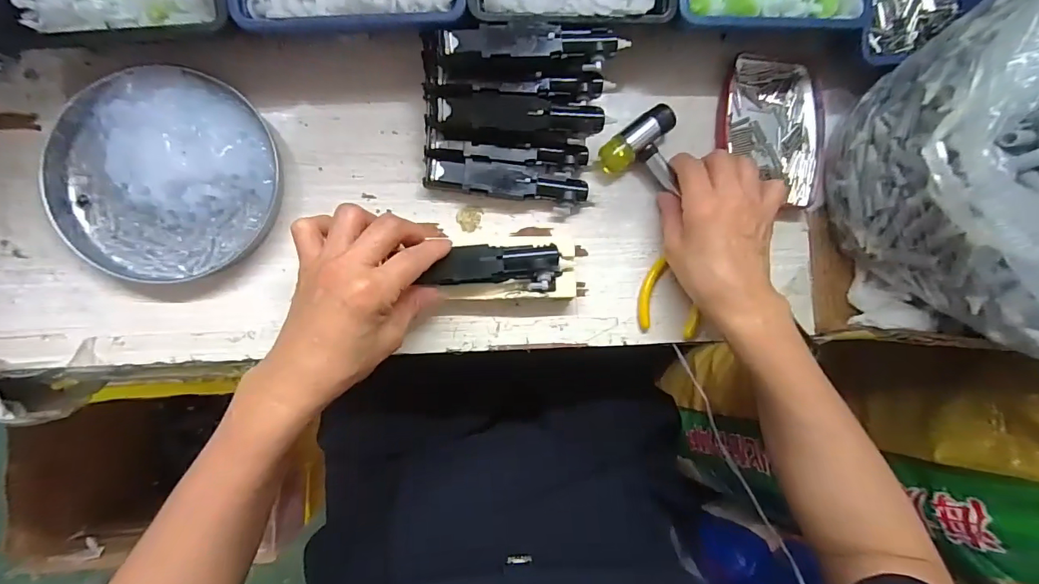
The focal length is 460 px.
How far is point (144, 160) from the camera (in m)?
0.30
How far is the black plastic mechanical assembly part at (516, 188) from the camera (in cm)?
34.6
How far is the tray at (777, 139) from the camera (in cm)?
37.5
